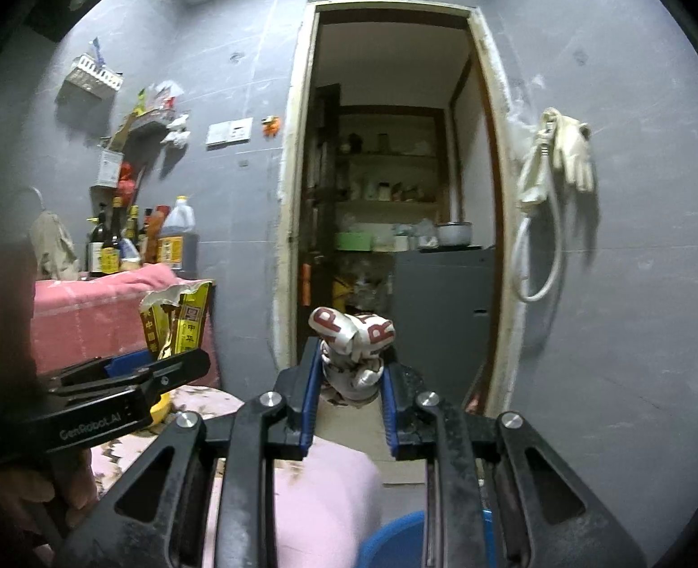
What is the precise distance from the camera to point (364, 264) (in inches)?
75.42

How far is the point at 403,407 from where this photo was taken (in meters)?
0.079

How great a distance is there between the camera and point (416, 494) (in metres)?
0.758

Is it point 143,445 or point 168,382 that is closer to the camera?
point 168,382

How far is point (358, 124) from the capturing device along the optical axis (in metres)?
1.986

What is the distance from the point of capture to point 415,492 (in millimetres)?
773

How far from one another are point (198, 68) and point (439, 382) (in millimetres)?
1758

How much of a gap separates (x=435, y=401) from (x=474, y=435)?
0.057ft

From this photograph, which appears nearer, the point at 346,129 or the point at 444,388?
the point at 444,388

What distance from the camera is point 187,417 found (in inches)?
2.68

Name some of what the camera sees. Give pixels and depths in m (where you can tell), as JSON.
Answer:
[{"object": "open doorway", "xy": [393, 244]}, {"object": "grey cabinet", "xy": [443, 316], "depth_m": 1.129}]

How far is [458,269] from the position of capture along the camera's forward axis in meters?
1.117

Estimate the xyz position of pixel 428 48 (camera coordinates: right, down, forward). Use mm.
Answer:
(489, -1431, 1180)

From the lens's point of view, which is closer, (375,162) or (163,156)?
(163,156)

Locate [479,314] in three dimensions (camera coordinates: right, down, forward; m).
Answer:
(0.576, 0.137, 1.122)

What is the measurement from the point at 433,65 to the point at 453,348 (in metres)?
1.730

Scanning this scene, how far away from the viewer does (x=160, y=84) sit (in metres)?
0.789

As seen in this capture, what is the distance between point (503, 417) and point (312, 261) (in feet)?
5.167
